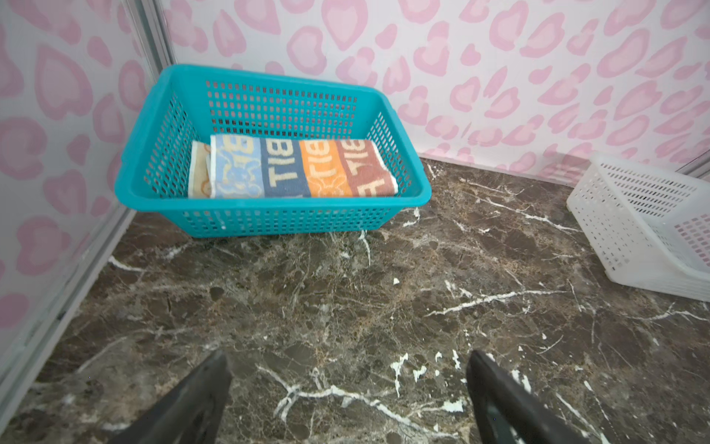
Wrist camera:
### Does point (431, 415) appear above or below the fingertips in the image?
Below.

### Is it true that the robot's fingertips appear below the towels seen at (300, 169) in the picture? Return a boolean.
True.

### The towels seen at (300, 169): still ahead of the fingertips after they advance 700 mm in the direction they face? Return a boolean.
False

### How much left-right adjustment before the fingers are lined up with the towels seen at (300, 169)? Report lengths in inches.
Left: 2.6 in.

